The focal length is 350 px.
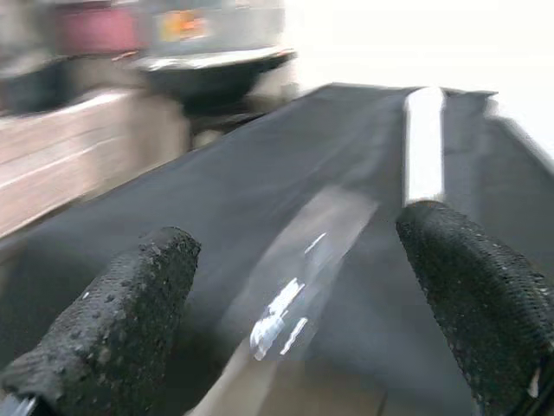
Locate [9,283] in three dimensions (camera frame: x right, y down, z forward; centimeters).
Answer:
(-24.5, 6.8, 31.1)

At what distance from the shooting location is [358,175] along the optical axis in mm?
466

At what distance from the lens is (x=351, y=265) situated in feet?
1.02

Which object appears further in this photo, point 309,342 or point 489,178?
point 489,178

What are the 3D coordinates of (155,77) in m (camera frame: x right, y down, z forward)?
(-0.283, -0.294, 0.777)

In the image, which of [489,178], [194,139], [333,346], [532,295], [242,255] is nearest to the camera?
[532,295]

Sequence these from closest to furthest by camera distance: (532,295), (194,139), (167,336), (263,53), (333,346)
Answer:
(532,295), (167,336), (333,346), (194,139), (263,53)

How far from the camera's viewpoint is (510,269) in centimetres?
6.5

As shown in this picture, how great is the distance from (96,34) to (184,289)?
0.98m

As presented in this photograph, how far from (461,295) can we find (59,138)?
3.257 ft

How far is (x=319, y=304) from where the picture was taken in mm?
274

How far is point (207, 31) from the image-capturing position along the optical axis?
834mm

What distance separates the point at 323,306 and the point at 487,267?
0.704 feet

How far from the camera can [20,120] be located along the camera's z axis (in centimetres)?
79.3

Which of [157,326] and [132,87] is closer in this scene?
[157,326]

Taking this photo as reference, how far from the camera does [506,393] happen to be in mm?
62

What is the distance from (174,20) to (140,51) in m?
0.12

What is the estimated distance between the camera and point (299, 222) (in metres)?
0.37

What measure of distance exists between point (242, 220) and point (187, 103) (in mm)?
570

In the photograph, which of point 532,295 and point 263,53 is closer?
point 532,295

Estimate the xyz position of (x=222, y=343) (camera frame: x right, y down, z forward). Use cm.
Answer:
(-4.2, 9.6, 24.6)

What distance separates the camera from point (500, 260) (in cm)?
6.7

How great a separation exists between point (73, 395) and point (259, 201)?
364 millimetres
